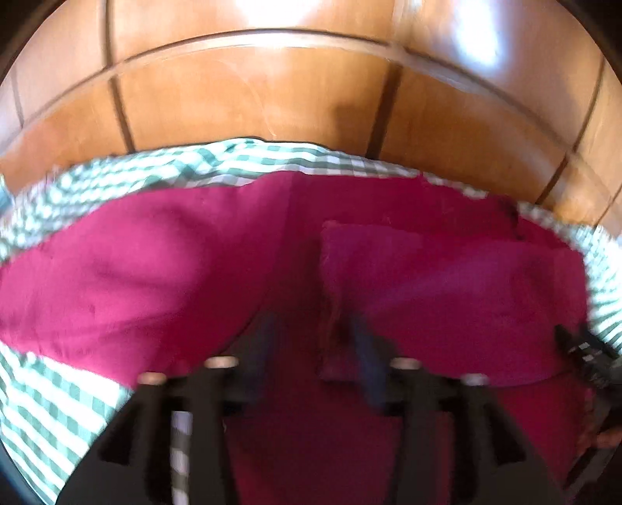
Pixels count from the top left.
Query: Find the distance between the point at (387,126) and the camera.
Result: 26 centimeters.
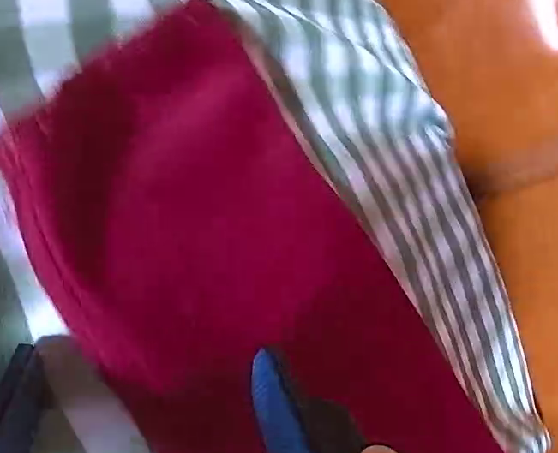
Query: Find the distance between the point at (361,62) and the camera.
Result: 27 centimeters.
